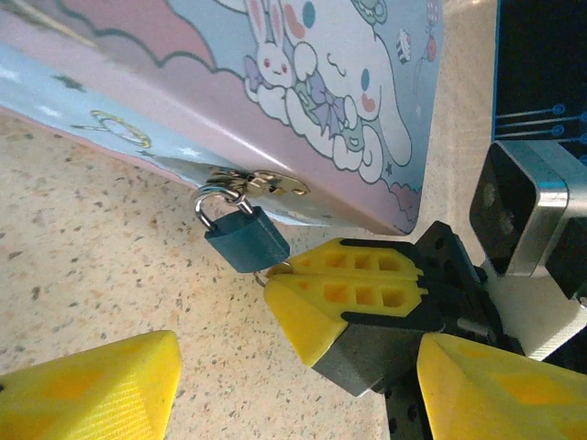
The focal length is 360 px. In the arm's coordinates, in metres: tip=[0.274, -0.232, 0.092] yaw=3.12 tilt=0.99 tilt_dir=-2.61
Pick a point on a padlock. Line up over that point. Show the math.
Padlock: at (246, 238)
Going straight down, the gripper lands at: (139, 301)
Error right in the picture ≈ 0.016 m
Error up in the picture ≈ 0.027 m
Picture right, in the arm's axes = (cos(yaw), sin(yaw)) = (cos(3.12), sin(3.12)) = (-1.000, 0.022)
Picture up, in the arm's axes = (-sin(yaw), cos(yaw)) = (-0.022, -1.000)
Move = error right * picture right + error up * picture up = 0.016 * (-1.000, 0.022) + 0.027 * (-0.022, -1.000) = (-0.017, -0.027) m
New position = tip + move = (0.274, -0.232) + (-0.017, -0.027) = (0.257, -0.259) m
Distance to move = sqrt((-0.017)^2 + (-0.027)^2) = 0.032 m
Lined up before the move (within 0.02 m)? 0.032 >= 0.02, so no
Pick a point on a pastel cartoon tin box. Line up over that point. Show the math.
Pastel cartoon tin box: at (183, 101)
Going straight down, the gripper lands at: (139, 301)
Error right in the picture ≈ -0.028 m (as if seen from straight overhead; perspective puts the point's pixel right of the landing spot)
Error up in the picture ≈ 0.060 m
Picture right, in the arm's axes = (cos(yaw), sin(yaw)) = (cos(3.12), sin(3.12)) = (-1.000, 0.022)
Picture up, in the arm's axes = (-sin(yaw), cos(yaw)) = (-0.022, -1.000)
Move = error right * picture right + error up * picture up = -0.028 * (-1.000, 0.022) + 0.060 * (-0.022, -1.000) = (0.027, -0.061) m
New position = tip + move = (0.274, -0.232) + (0.027, -0.061) = (0.301, -0.293) m
Distance to move = sqrt(0.027^2 + (-0.061)^2) = 0.067 m
Lined up before the move (within 0.02 m)? 0.067 >= 0.02, so no
